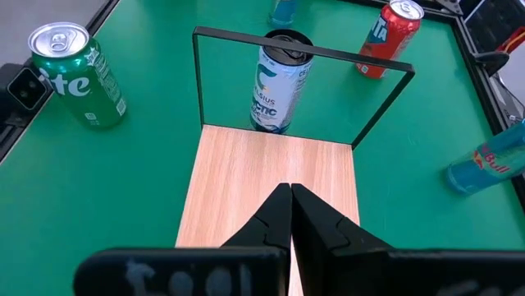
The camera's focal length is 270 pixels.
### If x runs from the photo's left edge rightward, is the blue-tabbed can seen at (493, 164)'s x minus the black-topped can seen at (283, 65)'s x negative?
No.

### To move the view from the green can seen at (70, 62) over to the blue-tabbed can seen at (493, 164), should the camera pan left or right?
Right.

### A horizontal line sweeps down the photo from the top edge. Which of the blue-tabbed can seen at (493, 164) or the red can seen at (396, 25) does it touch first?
The red can.

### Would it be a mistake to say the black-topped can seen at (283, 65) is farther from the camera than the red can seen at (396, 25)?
Yes.

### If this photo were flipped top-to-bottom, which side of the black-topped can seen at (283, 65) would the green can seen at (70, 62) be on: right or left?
Left.

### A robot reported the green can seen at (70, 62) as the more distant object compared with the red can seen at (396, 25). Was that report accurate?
No.

